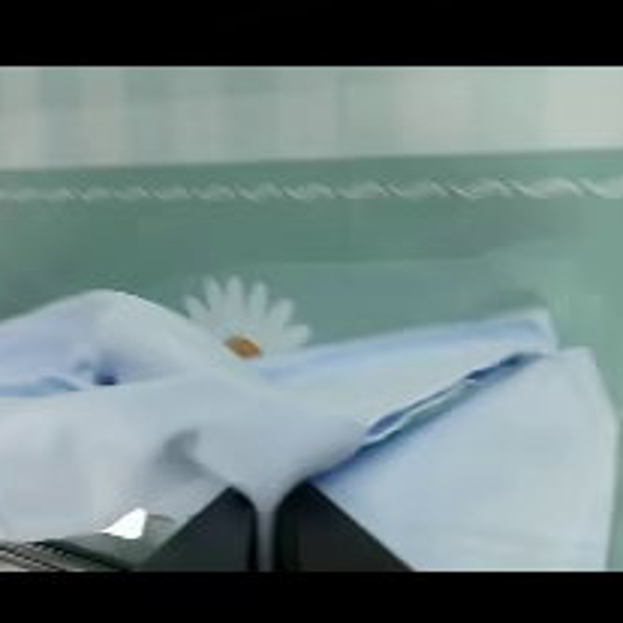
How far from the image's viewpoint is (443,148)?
40.9 cm

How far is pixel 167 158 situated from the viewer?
48.3cm

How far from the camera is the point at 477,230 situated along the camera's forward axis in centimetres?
40.6

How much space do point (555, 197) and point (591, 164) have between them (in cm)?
2.3

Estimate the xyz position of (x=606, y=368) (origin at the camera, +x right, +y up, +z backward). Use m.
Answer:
(0.159, -0.031, -0.386)

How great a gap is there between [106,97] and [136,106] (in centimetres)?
2.7

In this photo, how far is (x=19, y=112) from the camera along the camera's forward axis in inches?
20.83

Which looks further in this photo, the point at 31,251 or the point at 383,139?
the point at 31,251

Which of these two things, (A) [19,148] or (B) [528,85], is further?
(A) [19,148]

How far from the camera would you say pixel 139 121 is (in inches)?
19.18

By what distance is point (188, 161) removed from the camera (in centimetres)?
47.6

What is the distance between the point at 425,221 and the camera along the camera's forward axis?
417 millimetres

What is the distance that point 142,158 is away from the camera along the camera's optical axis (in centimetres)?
49.1

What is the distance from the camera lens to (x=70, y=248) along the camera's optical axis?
525 millimetres

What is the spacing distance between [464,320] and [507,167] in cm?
8.8

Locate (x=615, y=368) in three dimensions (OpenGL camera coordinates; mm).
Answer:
(163, -31, -384)

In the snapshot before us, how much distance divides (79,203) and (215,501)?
1.339 ft

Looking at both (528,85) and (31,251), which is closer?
(528,85)

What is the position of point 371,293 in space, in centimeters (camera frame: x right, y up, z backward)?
(3.7, 1.1, -43.3)

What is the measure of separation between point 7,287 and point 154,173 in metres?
0.18

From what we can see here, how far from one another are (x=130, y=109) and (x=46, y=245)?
5.11 inches
